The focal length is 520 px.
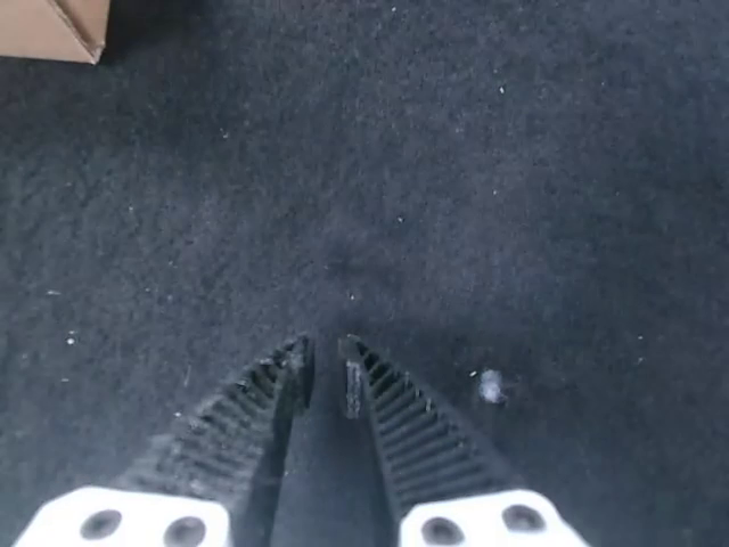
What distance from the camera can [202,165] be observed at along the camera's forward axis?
143 millimetres

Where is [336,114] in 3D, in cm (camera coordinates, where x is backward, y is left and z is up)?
(-14.4, 0.6, 4.2)

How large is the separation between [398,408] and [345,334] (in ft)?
0.136

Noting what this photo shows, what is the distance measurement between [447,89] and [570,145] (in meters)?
0.038

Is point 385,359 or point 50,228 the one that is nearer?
point 385,359

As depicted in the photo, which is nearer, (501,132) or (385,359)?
(385,359)

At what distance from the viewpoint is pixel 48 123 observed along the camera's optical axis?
141mm

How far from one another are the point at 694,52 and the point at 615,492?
0.412ft

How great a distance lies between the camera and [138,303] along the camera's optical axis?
139 mm

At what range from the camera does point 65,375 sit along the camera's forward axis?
5.34 inches

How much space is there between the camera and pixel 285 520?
0.449ft

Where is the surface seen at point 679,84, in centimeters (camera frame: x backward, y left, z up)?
(-14.8, -9.2, 5.2)

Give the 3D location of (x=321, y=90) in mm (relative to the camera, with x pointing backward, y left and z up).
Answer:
(-144, 10, 49)

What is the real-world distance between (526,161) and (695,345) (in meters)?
0.069

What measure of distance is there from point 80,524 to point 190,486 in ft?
0.052

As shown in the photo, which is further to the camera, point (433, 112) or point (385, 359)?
point (433, 112)

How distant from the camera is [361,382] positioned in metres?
0.110

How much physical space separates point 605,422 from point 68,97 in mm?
171

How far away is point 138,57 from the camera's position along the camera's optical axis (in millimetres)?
144

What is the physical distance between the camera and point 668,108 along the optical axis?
0.487 feet

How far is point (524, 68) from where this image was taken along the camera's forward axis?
0.148m
